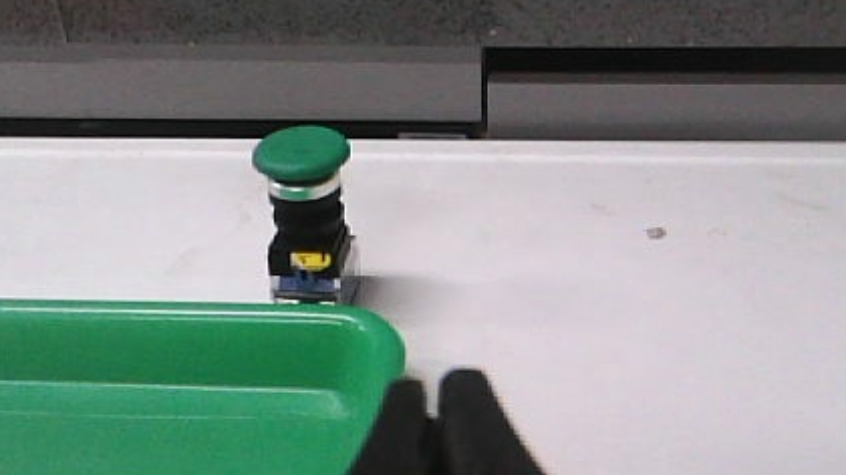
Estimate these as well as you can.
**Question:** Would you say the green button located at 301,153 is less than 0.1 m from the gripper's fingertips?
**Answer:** no

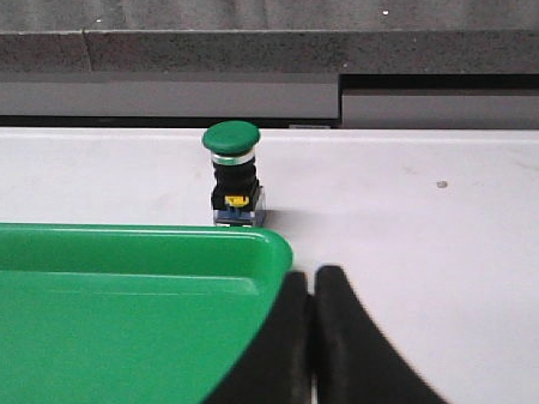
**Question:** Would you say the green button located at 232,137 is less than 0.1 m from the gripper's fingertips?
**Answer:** no

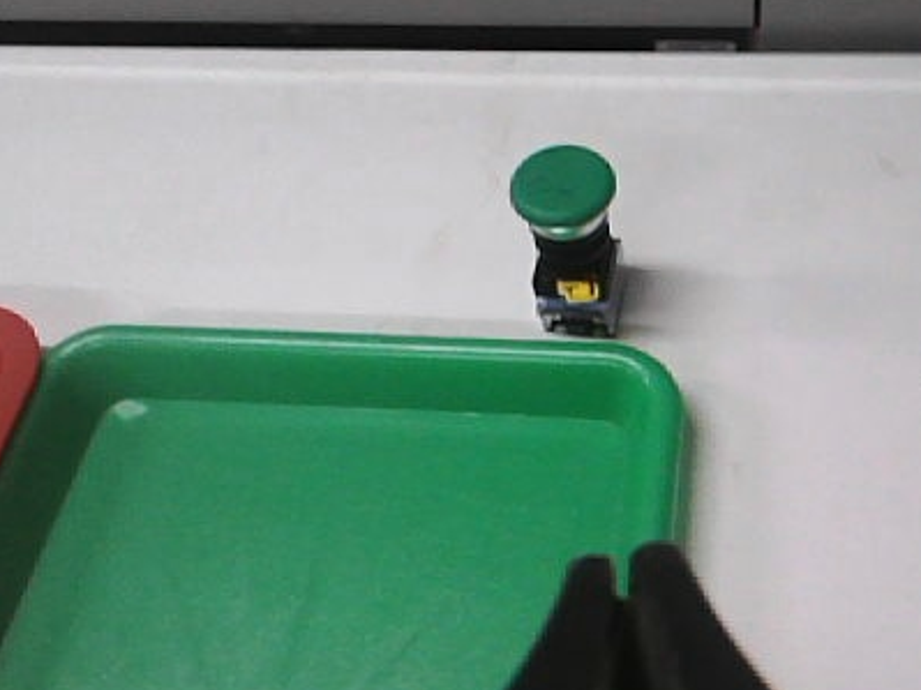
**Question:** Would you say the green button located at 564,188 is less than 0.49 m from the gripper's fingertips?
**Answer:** yes

